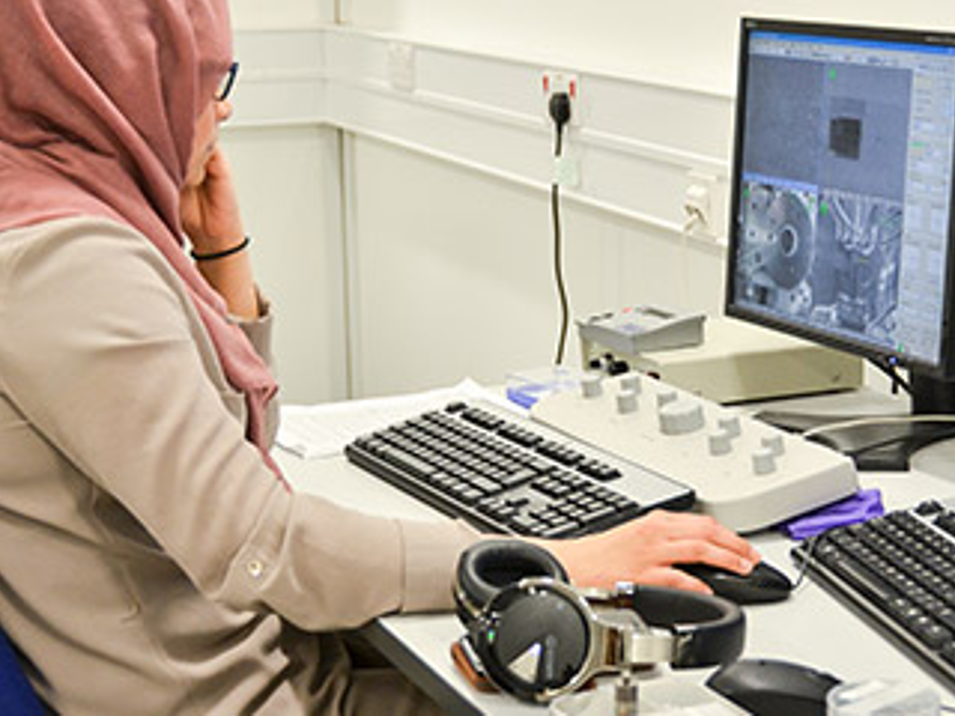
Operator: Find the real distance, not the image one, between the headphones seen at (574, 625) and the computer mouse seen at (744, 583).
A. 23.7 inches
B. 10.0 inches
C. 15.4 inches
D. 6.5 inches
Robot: B
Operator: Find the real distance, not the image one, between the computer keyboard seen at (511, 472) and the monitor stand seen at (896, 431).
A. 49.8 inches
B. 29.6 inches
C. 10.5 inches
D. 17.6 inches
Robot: D
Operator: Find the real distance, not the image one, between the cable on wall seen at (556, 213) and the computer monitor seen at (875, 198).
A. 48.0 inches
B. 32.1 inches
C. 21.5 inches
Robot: A
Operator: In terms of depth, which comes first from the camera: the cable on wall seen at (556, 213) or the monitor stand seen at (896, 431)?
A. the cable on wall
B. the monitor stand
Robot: B
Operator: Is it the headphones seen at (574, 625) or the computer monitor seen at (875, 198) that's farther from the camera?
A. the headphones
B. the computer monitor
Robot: B
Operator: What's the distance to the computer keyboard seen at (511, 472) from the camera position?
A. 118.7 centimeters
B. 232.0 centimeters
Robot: B
